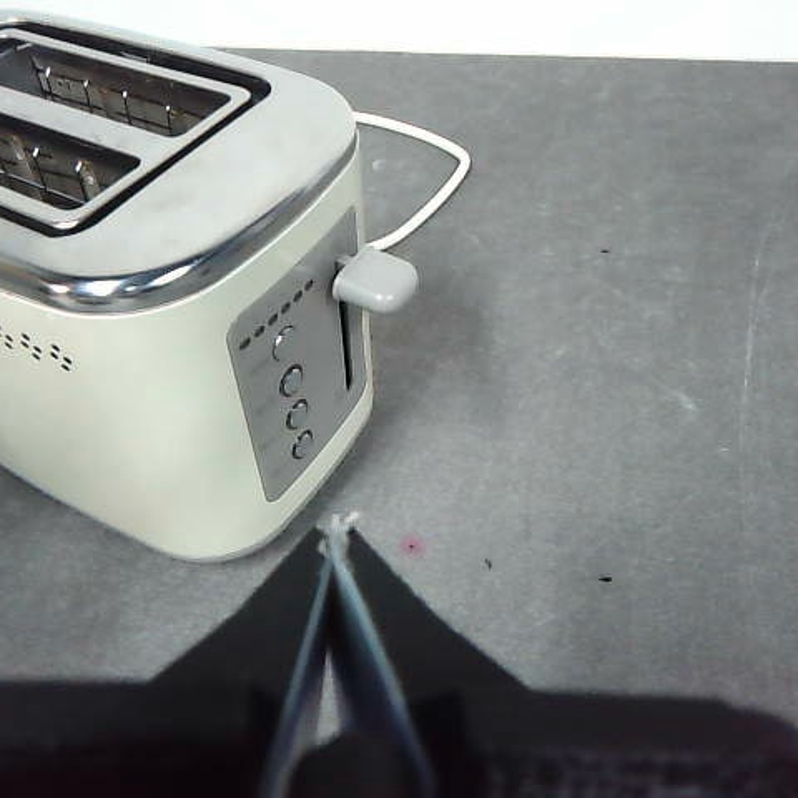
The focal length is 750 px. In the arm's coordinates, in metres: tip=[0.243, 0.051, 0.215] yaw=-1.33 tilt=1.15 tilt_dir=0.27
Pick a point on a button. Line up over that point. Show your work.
Button: at (376, 278)
Spot straight below the gripper: below the image
Gap right in the image ≈ 0.007 m
Gap up in the image ≈ 0.163 m
Image right, in the arm's axes = (cos(yaw), sin(yaw)) = (cos(-1.33), sin(-1.33)) = (0.238, -0.971)
Image up, in the arm's axes = (-sin(yaw), cos(yaw)) = (0.971, 0.238)
Move = gap right · image right + gap up · image up = 0.007 · (0.238, -0.971) + 0.163 · (0.971, 0.238) = (0.160, 0.032) m
New position = tip + move = (0.243, 0.051) + (0.160, 0.032) = (0.403, 0.083) m
Distance to move = √(0.160² + 0.032²) = 0.163 m
Lined up before the move (within 0.02 m)? 0.163 ≥ 0.02, so no
